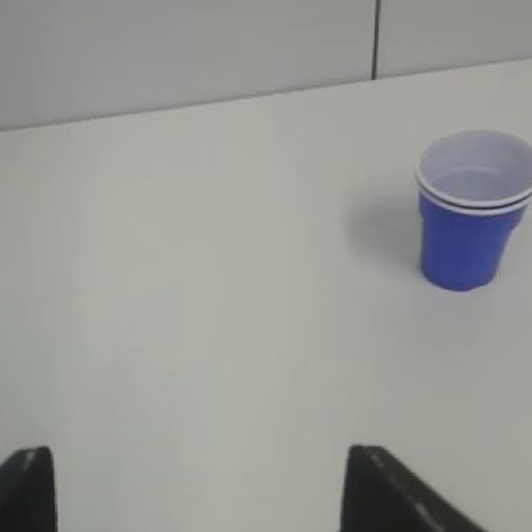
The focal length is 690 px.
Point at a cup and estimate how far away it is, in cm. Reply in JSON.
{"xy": [469, 239], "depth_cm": 43.1}
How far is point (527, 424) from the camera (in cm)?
40.4
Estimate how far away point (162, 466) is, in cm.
42.3
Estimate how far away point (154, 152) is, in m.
0.63
